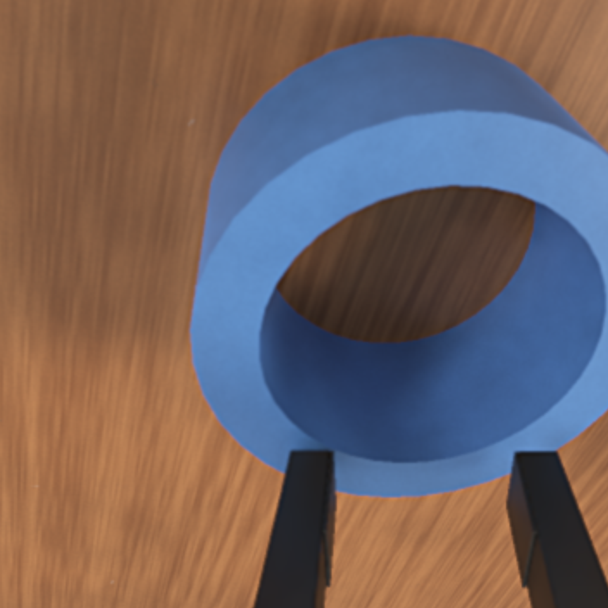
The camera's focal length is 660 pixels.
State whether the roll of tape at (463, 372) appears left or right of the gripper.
right
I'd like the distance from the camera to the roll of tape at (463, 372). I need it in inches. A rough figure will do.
7 in
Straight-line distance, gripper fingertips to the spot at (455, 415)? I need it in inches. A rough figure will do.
1 in
